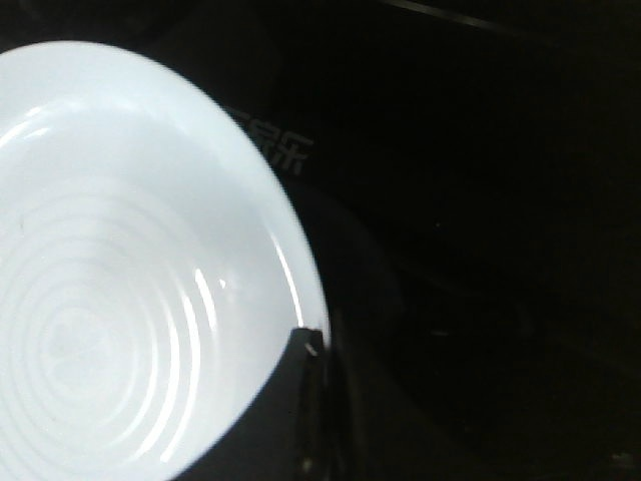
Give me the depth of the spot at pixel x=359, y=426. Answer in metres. Looks like 0.074 metres.
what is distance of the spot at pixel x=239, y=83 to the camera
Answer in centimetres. 20.8 centimetres, roughly.
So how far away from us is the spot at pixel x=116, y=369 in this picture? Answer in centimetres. Around 13.6 centimetres.
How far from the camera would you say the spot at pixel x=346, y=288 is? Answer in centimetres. Somewhere near 18.3 centimetres.
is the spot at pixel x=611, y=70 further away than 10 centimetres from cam yes
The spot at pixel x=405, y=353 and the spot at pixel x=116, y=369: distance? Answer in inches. My estimate is 3.7 inches.
